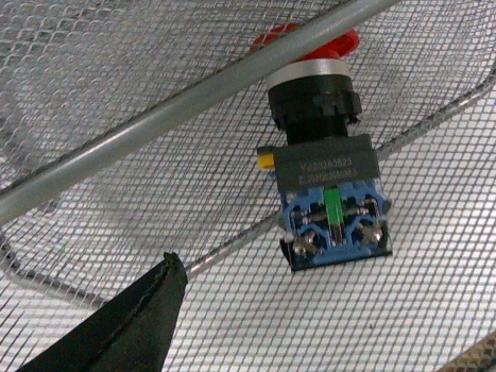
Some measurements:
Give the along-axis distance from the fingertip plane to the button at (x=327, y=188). 4.0 centimeters
